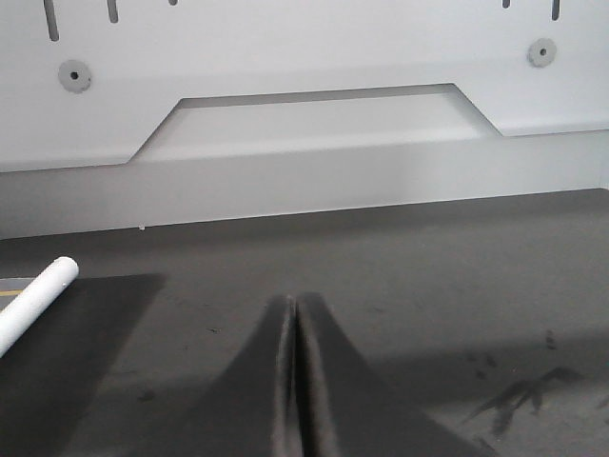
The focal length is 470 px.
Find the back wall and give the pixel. (x=305, y=86)
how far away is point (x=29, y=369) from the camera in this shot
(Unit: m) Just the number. 0.479
